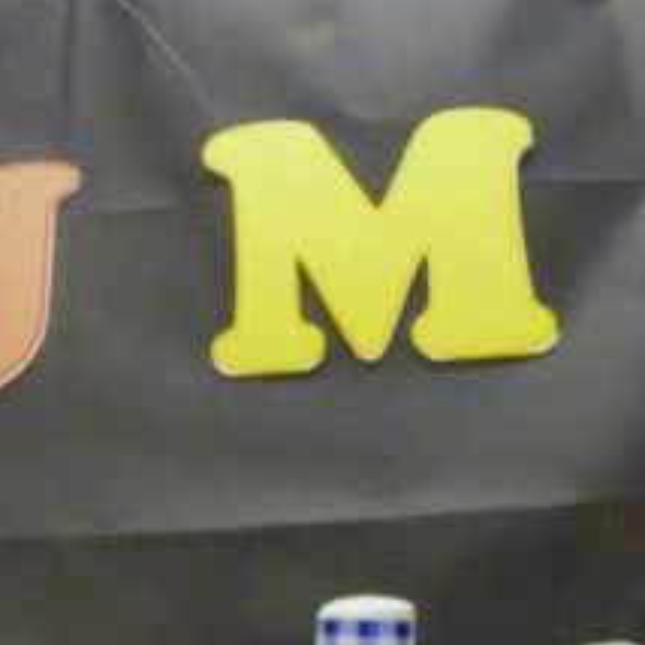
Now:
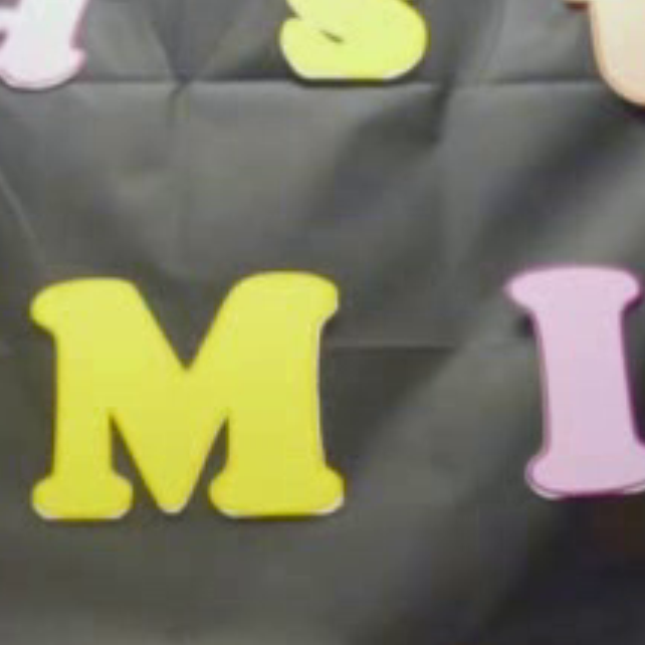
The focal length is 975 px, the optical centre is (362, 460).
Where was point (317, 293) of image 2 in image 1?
[510, 127]
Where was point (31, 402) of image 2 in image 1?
[206, 251]
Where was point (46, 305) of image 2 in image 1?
[219, 151]
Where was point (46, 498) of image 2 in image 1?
[227, 352]
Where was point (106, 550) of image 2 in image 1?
[295, 408]
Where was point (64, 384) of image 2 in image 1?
[243, 229]
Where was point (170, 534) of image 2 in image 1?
[367, 387]
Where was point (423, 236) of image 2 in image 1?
[607, 77]
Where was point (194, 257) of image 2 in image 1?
[375, 99]
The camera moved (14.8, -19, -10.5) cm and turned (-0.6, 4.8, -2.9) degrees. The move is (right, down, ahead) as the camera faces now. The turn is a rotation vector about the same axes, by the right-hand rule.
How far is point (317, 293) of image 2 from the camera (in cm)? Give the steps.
Match in image 1: (510, 127)
Lens distortion: too large to triangulate
Depth ≈ 109.0 cm
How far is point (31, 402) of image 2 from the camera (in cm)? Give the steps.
Match in image 1: (206, 251)
Lens distortion: too large to triangulate
Depth ≈ 105.0 cm
